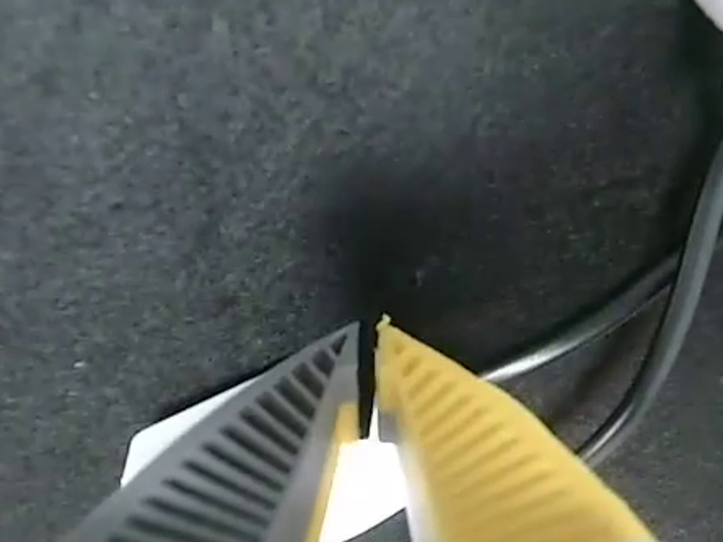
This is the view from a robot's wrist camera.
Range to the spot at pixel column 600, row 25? 106 millimeters, roughly.
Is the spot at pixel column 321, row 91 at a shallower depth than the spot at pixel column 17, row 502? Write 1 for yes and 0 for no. 1
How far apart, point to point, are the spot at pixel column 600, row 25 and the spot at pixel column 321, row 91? The distance is about 42 millimeters.
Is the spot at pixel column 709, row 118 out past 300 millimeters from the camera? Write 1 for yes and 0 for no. 0
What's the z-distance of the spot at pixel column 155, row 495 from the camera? 92 millimeters.
